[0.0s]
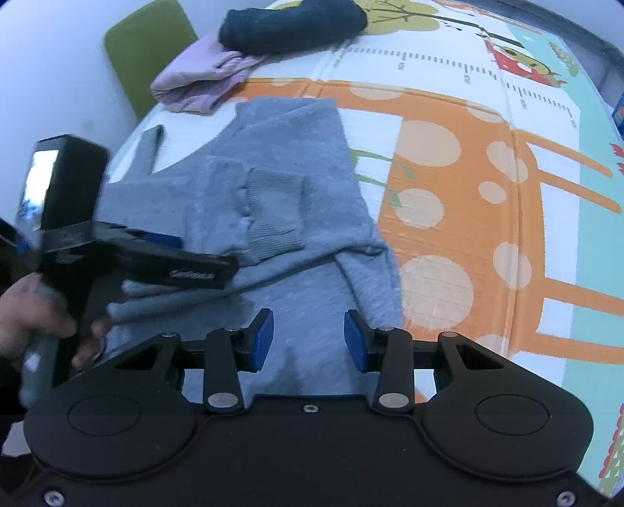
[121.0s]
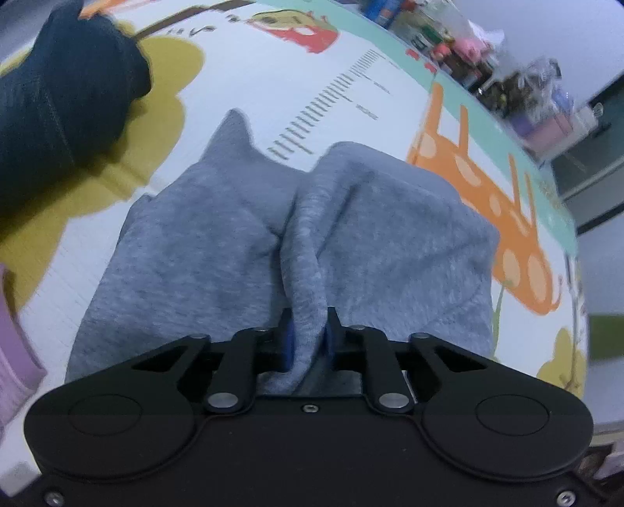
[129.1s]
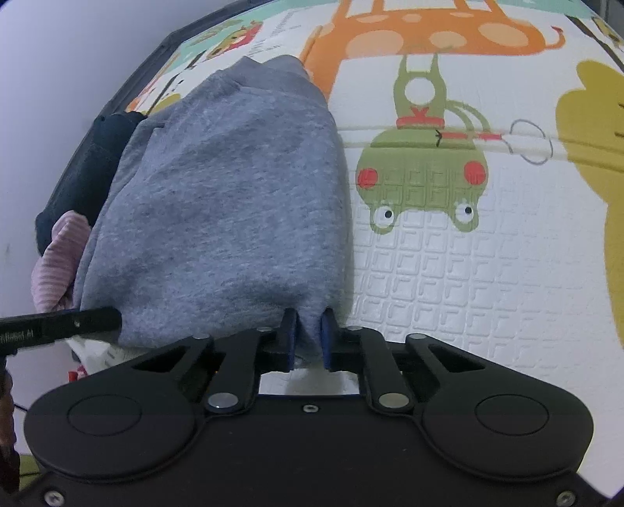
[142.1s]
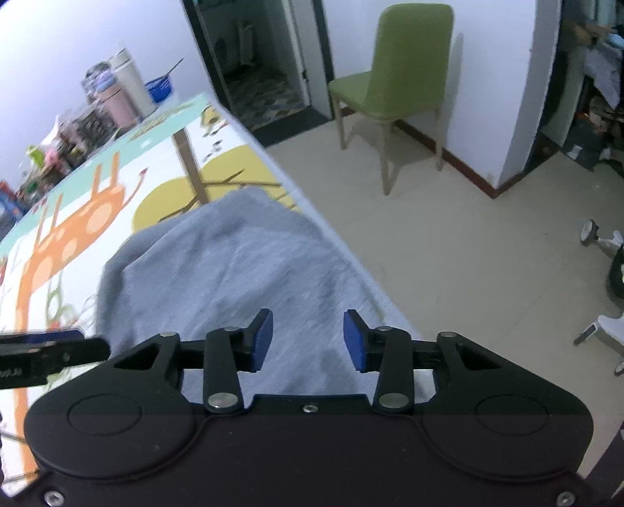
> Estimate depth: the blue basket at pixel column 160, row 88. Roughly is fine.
In camera coordinates, the blue basket at pixel column 160, row 88 has a depth of 75 centimetres.
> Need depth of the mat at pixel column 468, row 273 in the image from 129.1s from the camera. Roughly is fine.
In camera coordinates, the mat at pixel column 468, row 273 in the image from 129.1s has a depth of 17 centimetres.
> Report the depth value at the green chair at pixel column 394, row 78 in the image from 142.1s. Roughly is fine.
The range from the camera to the green chair at pixel column 394, row 78 in the image from 142.1s is 90 centimetres.
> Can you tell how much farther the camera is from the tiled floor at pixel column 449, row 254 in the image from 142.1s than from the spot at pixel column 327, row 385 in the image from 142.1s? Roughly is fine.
The tiled floor at pixel column 449, row 254 in the image from 142.1s is farther from the camera than the spot at pixel column 327, row 385 in the image from 142.1s by 91 centimetres.
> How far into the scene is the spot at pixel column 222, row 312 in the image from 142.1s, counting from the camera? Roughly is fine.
Along the camera's viewing axis, the spot at pixel column 222, row 312 in the image from 142.1s is 22 centimetres out.
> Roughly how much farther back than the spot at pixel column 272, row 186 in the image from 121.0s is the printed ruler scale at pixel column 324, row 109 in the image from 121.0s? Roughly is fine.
Taking the spot at pixel column 272, row 186 in the image from 121.0s as the reference, the printed ruler scale at pixel column 324, row 109 in the image from 121.0s is farther away by 12 centimetres.
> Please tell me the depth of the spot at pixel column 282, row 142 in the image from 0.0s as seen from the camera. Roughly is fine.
The range from the camera to the spot at pixel column 282, row 142 in the image from 0.0s is 29 centimetres.
